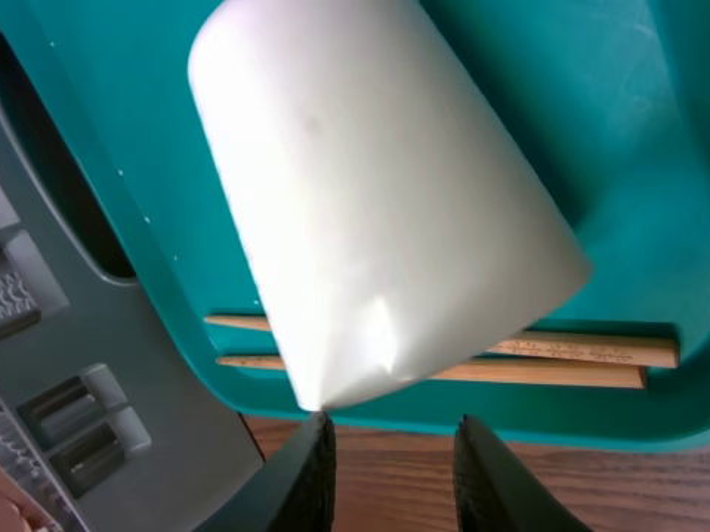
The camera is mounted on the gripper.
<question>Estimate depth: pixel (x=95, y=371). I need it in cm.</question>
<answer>28.8 centimetres.</answer>
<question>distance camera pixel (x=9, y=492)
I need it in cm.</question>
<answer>75.5 centimetres.</answer>
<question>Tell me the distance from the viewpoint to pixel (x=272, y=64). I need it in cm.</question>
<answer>11.1 centimetres.</answer>
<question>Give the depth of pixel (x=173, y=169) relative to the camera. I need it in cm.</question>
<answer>24.8 centimetres.</answer>
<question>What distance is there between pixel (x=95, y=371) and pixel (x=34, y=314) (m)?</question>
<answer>0.045 metres.</answer>
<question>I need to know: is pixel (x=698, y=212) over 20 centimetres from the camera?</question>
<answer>No.</answer>
